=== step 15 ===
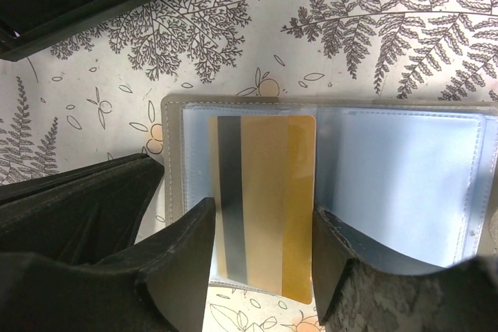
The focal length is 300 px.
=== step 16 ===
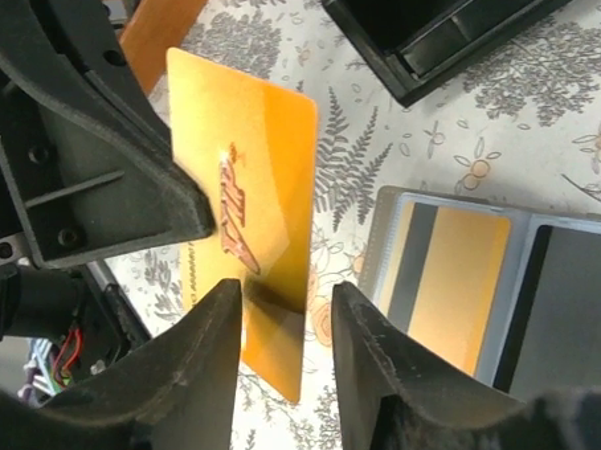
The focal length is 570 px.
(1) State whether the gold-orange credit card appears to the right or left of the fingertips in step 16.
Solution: Right
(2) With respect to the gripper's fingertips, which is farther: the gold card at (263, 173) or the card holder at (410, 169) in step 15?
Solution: The card holder
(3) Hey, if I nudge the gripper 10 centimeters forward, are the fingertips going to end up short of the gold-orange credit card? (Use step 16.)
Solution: No
